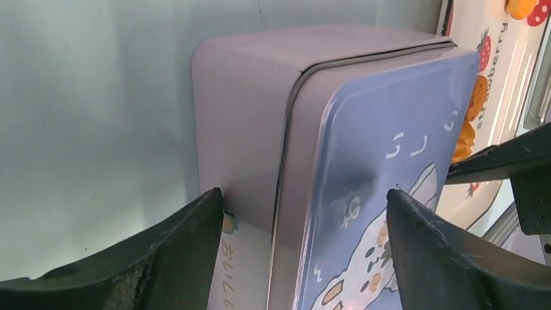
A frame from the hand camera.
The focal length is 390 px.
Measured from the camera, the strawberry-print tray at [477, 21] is 31.6 centimeters away.
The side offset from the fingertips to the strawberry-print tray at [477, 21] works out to 14.0 centimeters right.
